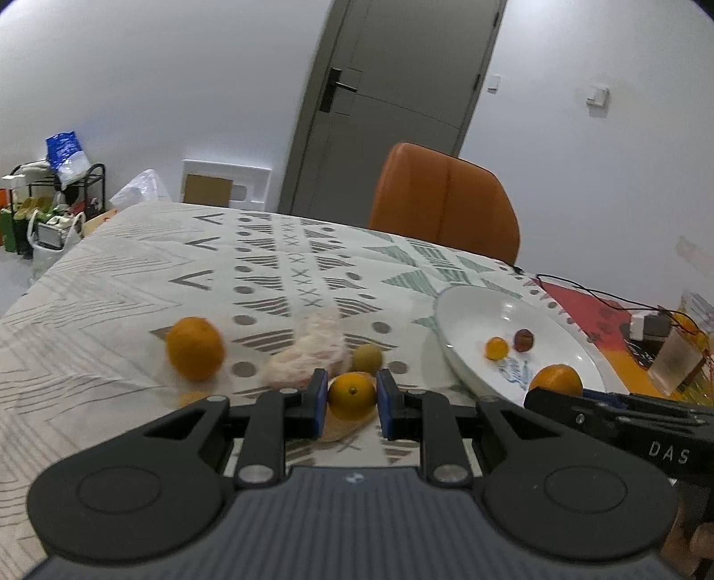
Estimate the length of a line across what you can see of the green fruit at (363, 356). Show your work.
True size ≈ 2.5 cm
Edges: (352, 354), (383, 361)
Size in the image = √((383 - 352)² + (361 - 354)²) = 32 px
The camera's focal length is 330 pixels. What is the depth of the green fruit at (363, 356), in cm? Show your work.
Depth = focal length × true size / size in the image = 330 × 2.5 / 32 = 25.8 cm
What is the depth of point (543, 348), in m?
0.342
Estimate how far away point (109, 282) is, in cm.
24.8
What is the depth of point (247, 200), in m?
1.576
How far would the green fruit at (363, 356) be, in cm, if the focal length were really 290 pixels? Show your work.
Depth = focal length × true size / size in the image = 290 × 2.5 / 32 = 22.7 cm
